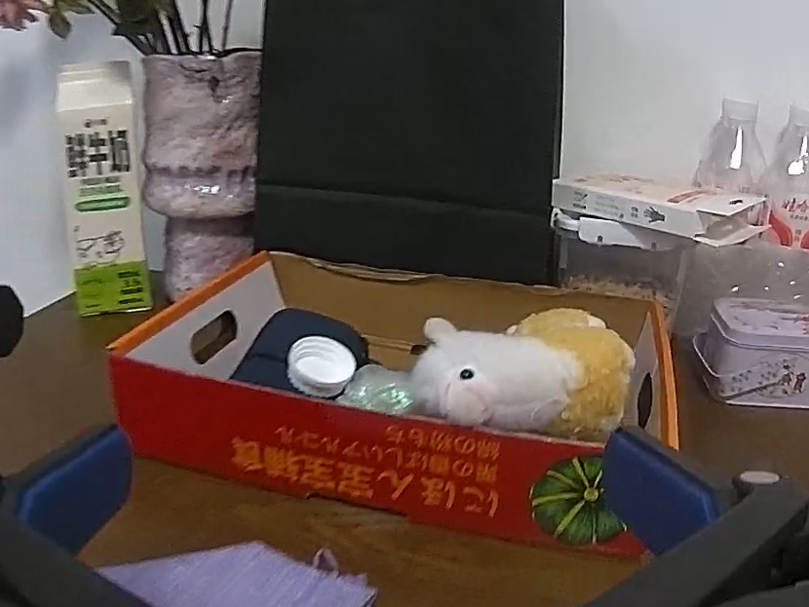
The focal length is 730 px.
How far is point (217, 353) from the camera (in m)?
0.529
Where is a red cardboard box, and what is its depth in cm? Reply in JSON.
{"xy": [398, 459], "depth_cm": 37.1}
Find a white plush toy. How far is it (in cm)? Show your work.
Pixel: (495, 386)
Endpoints: (415, 364), (567, 395)
Size in pixels = sqrt((567 - 415)**2 + (395 - 364)**2) = 155 px
Real size ~ 8.1 cm
Depth = focal length * real size / size in pixels = 730 * 8.1 / 155 = 38.1 cm
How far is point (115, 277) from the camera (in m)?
0.656
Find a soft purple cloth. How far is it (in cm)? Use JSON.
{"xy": [251, 581], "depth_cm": 31.3}
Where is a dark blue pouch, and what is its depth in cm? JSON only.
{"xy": [276, 342], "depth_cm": 47.9}
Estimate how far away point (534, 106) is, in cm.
52.3
